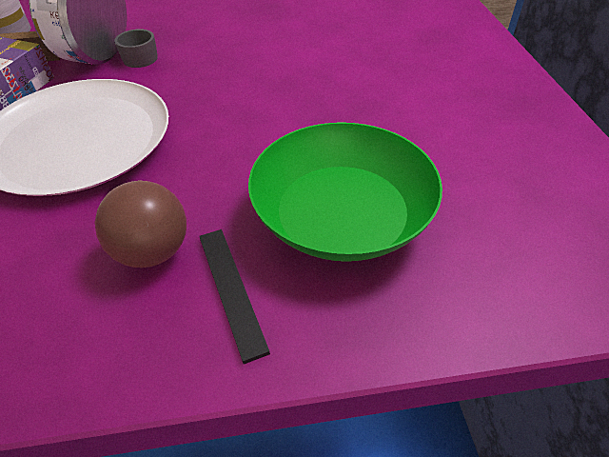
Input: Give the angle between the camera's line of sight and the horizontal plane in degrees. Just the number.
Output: 48
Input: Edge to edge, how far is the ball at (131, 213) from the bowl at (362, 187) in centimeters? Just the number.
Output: 3.7
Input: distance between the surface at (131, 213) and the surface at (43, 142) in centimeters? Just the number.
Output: 16.2
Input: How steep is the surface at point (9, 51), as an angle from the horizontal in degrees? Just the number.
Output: 0
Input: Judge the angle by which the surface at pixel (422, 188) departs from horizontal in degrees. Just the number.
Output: 56
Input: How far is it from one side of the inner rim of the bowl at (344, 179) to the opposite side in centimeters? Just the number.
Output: 10.8
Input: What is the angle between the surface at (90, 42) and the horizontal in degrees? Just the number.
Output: 90
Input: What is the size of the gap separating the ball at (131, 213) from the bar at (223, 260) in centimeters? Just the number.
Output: 1.1
